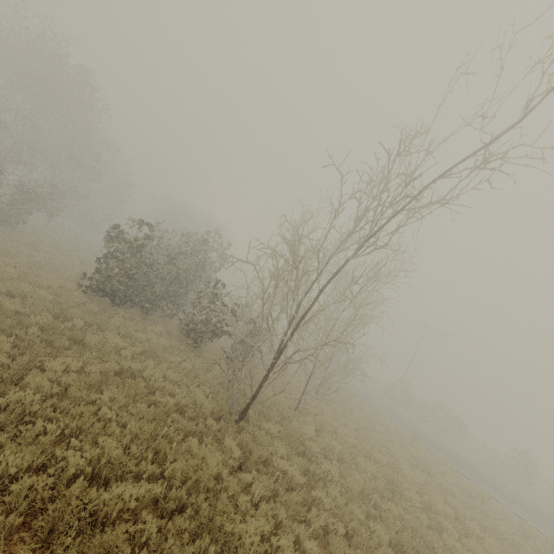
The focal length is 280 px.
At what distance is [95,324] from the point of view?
1098 centimetres

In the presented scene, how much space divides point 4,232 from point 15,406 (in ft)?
67.9

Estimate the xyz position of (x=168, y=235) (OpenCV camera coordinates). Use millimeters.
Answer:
(-12078, -4571, 30797)

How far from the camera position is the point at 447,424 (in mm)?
32938

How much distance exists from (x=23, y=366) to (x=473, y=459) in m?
34.5

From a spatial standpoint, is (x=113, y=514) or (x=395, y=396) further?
(x=395, y=396)

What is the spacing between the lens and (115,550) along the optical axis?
12.1ft

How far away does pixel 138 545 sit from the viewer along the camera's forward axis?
13.5ft

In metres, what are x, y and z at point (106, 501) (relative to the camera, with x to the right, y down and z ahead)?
(-2.59, 3.42, 4.21)

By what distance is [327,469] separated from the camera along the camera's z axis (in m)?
8.56

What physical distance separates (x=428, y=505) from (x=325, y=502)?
5545 mm

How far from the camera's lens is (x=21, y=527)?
12.1 ft

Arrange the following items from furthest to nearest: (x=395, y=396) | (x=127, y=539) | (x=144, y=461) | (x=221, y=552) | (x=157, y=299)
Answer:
(x=395, y=396)
(x=157, y=299)
(x=144, y=461)
(x=221, y=552)
(x=127, y=539)

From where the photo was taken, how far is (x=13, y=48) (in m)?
22.4

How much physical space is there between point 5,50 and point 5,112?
218 inches

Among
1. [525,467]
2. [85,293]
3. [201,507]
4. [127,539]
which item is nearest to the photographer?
[127,539]

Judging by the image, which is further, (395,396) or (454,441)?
(395,396)

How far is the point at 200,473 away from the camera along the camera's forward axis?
538 cm

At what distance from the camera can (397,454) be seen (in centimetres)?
1395

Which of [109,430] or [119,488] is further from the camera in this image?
[109,430]
